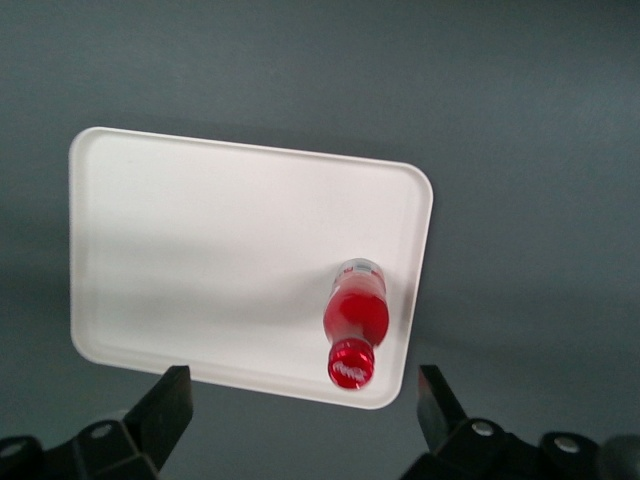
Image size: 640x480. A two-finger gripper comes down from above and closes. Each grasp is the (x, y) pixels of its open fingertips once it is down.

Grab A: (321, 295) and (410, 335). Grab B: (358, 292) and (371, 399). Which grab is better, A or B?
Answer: B

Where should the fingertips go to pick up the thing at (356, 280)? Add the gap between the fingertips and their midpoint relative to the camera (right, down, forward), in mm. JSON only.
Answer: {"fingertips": [[313, 339], [389, 339]], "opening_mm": 50, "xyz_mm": [17, 65, 252]}

